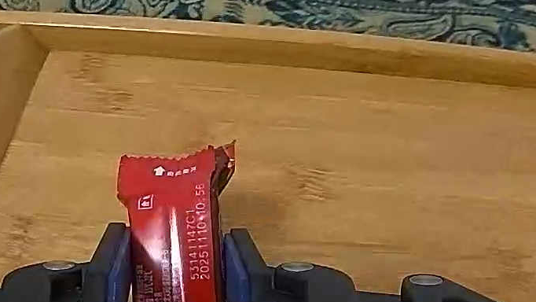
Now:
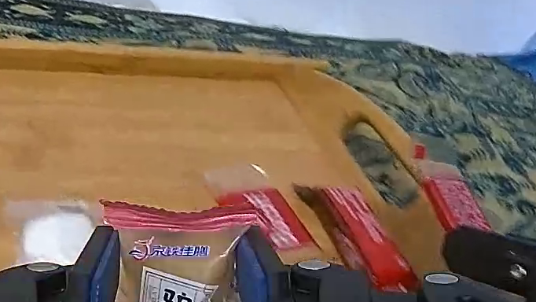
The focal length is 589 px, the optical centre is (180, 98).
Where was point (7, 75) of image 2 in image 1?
[244, 74]
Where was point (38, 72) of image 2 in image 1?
[285, 70]
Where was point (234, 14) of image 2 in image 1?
out of view
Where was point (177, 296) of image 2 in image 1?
out of view
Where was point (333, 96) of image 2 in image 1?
out of view
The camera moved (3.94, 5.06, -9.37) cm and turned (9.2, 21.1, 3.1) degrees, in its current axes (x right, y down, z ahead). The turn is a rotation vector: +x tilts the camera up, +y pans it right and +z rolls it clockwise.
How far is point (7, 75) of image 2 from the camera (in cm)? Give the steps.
Match in image 1: (244, 74)
Lens distortion: too large to triangulate
Estimated depth ≈ 37.4 cm
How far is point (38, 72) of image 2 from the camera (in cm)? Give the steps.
Match in image 1: (285, 70)
Lens distortion: small
Corrected for the turn = (285, 70) rotated by (-9.2, -21.1, -3.1) degrees = (66, 166)
Parallax in y = 166 − 72 = 94 px
Pixels from centre = 166 − 98 = 68 px
Depth = (focal length × move down − pixels from centre × move ahead) / parallax = (589 × 5.06 − 68 × (-9.37)) / 94 = (2980.34 − (-637.16)) / 94 = 3617.5 / 94 = 38.5 cm
